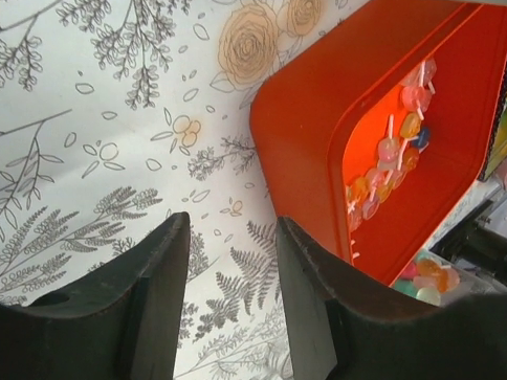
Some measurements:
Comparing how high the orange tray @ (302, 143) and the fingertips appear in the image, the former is higher.
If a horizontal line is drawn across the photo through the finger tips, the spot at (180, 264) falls below it.
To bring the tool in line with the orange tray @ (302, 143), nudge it right.
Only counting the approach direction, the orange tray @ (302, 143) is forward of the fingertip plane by 5.5 cm.
